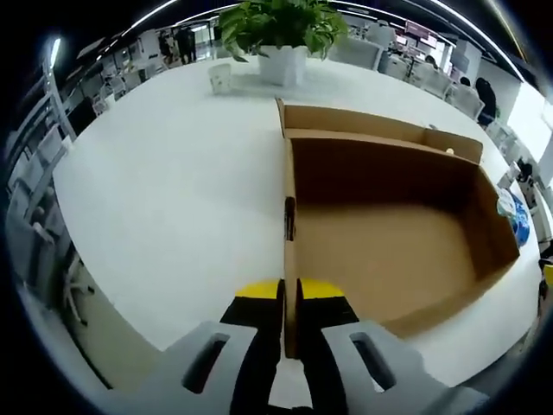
**Give the depth of the cardboard shoe box at (389, 233) relative to the camera.
A. 115 mm
B. 183 mm**
B. 183 mm

**What's the distance to the point at (214, 140) from the camera position?
A. 190 mm
B. 292 mm**
B. 292 mm

**Can you tell how far the white table at (163, 199) is from the camera?
A. 218 mm
B. 121 mm
C. 68 mm**
A. 218 mm

**The point at (252, 231) is it farther from camera than the point at (203, 161)?
A. Yes
B. No**
B. No

**Answer this for the image: the point at (210, 233) closer to the camera than the point at (212, 90)?
A. Yes
B. No**
A. Yes

**How far does the camera sit from the point at (260, 130)?
A. 307 mm
B. 171 mm
C. 554 mm**
A. 307 mm

**How distant is the point at (203, 161) from the cardboard shoe box at (389, 233)?
A. 276 mm
B. 155 mm**
A. 276 mm

